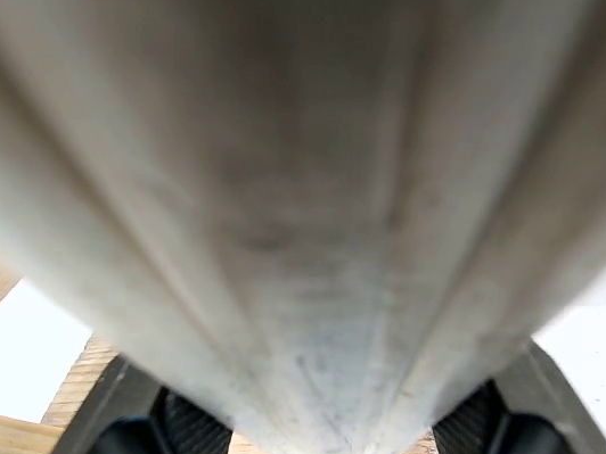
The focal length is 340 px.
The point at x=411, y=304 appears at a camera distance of 5.0 centimetres.
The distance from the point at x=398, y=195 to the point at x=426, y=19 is 1.9 centimetres.
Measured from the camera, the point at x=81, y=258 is 5.1 centimetres away.
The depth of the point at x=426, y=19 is 3.6 centimetres.
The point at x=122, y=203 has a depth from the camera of 4.7 centimetres.
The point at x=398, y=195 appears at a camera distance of 4.3 centimetres.
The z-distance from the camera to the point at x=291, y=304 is 5.1 centimetres.
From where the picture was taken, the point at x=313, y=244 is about 4.6 centimetres away.
